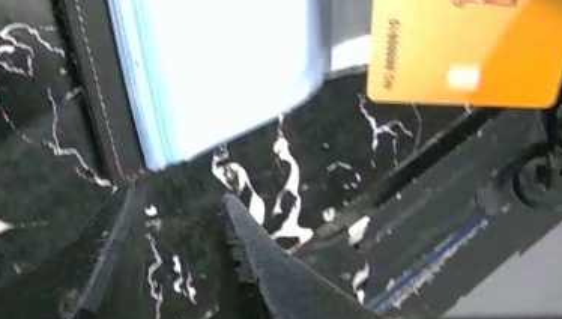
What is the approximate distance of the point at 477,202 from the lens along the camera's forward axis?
0.359 meters

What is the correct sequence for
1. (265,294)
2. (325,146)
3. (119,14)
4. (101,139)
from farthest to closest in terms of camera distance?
1. (325,146)
2. (101,139)
3. (119,14)
4. (265,294)

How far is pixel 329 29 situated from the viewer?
0.218 meters

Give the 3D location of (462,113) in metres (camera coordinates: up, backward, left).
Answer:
(0.021, -0.308, -0.080)

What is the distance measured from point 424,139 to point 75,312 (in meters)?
0.239

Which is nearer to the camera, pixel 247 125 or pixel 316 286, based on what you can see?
pixel 316 286

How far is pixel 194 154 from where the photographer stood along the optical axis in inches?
7.92

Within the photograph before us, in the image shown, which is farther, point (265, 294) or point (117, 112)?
point (117, 112)

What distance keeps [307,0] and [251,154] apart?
6.0 cm

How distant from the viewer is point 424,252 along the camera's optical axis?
35.1 cm

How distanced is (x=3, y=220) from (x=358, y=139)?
14.3cm

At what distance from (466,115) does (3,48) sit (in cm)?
21.9

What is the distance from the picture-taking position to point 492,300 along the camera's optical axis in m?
0.432

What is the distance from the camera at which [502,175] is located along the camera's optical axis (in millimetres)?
367

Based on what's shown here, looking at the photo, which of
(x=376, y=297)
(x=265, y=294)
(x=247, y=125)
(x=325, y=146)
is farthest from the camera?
(x=376, y=297)

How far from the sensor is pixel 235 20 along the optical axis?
18.7cm

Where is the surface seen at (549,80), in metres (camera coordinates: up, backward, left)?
(0.023, -0.195, -0.075)

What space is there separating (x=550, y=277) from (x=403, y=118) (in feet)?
0.854

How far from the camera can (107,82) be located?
6.90 inches

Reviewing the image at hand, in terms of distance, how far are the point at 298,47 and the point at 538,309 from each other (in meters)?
0.366

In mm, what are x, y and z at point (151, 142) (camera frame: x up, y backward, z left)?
(5, -189, 39)

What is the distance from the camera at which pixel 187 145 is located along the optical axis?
197mm

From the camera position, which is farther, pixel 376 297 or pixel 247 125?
pixel 376 297
